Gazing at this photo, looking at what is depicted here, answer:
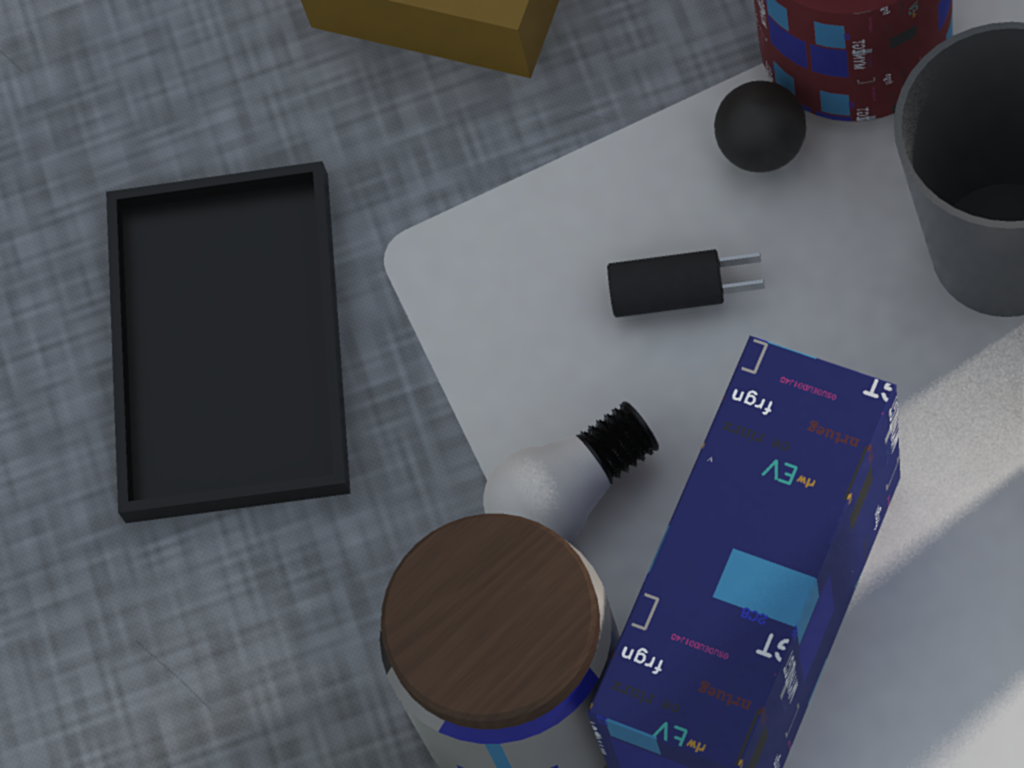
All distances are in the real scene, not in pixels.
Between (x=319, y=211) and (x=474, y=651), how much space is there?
0.271 meters

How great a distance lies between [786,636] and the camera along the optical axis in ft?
3.701

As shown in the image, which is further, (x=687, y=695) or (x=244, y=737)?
(x=244, y=737)

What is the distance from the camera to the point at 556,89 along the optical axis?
1347 mm

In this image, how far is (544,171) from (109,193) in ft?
0.636

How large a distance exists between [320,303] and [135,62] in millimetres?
157

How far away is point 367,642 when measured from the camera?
1.258 metres

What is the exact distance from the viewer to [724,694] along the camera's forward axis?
1122mm

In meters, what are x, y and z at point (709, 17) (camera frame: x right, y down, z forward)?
(0.088, -0.164, 1.351)

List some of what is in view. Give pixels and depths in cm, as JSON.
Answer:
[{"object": "bulb", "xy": [569, 472], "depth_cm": 123.3}, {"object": "jar", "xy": [498, 644], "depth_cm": 113.0}]

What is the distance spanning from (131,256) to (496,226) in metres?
0.163

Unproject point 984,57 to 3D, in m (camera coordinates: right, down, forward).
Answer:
(0.190, -0.132, 1.215)

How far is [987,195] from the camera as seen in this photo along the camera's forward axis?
4.246 feet

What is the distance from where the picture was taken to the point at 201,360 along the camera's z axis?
1.315m

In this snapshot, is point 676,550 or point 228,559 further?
point 228,559

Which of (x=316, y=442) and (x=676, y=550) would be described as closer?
(x=676, y=550)

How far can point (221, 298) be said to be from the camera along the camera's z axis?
132.6 centimetres

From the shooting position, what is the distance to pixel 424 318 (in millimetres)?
1312
